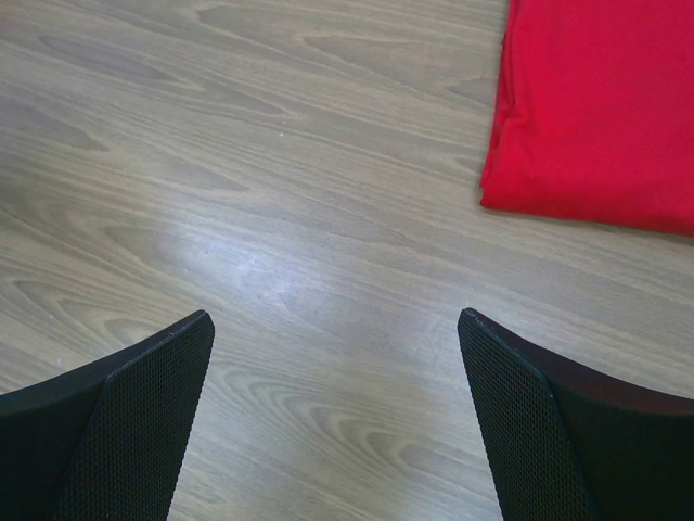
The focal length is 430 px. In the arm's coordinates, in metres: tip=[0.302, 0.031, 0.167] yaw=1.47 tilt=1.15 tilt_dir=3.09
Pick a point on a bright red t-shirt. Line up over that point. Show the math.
Bright red t-shirt: pixel (593, 130)
Going straight down, the gripper lands at: (365, 350)
Offset right in the image: about 0.161 m
Offset up in the image: about 0.141 m
Image right, in the arm's axes = (cos(yaw), sin(yaw)) = (cos(1.47), sin(1.47)) = (0.101, 0.995)
Image up, in the arm's axes = (-sin(yaw), cos(yaw)) = (-0.995, 0.101)
Move = offset right * image right + offset up * image up = 0.161 * (0.101, 0.995) + 0.141 * (-0.995, 0.101) = (-0.124, 0.174) m
New position = tip + move = (0.302, 0.031) + (-0.124, 0.174) = (0.178, 0.205) m
Distance to move = sqrt((-0.124)^2 + 0.174^2) = 0.214 m
Lined up to begin with (within 0.02 m)? 0.214 >= 0.02, so no
